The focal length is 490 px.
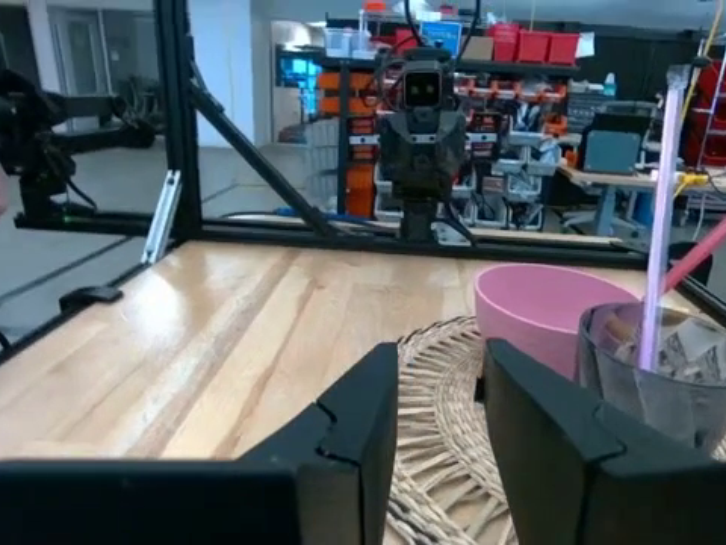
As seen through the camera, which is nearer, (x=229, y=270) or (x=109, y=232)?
(x=229, y=270)

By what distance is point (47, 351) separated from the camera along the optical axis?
1.232 ft

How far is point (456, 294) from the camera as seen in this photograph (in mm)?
488

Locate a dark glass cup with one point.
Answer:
(666,377)

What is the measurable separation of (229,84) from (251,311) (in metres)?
3.425

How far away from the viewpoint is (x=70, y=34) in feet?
11.107

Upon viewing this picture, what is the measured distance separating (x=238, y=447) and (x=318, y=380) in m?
0.078

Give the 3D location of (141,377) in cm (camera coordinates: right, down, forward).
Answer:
(-15.7, 7.5, 35.4)

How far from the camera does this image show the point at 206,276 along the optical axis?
0.502m

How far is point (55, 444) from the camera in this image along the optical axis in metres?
0.294

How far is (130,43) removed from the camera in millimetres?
3414

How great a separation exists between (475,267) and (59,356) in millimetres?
405

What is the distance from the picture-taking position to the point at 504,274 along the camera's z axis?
1.357 feet

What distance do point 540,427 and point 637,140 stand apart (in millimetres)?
2460

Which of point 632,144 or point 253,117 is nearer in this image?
point 632,144

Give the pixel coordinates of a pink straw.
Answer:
[664,212]

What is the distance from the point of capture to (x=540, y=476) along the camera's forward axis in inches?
2.85

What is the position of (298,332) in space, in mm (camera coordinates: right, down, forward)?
(-53, 50, 415)

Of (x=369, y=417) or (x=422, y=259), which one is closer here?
(x=369, y=417)
